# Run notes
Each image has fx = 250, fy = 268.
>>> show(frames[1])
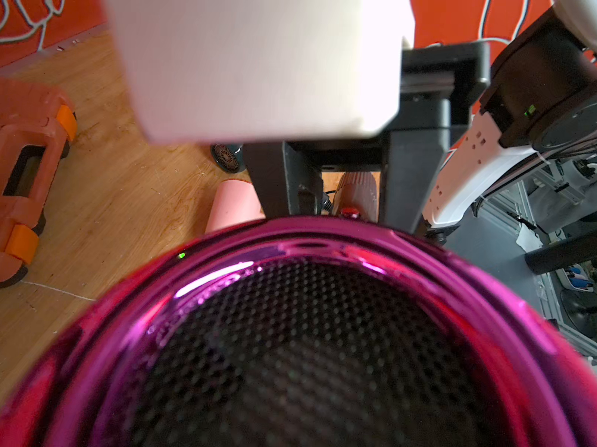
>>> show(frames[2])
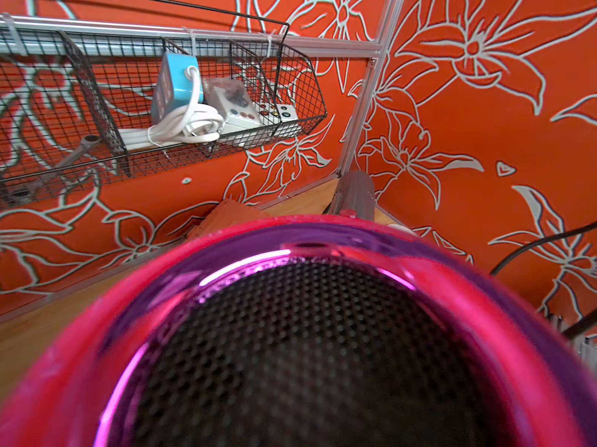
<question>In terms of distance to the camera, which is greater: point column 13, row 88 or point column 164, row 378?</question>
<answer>point column 13, row 88</answer>
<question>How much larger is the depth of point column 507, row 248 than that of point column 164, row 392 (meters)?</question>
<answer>0.602</answer>
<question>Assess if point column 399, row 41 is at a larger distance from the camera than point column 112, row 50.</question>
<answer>yes</answer>
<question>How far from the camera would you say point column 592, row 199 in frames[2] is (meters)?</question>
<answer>0.513</answer>
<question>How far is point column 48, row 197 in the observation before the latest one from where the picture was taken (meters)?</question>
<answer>0.361</answer>
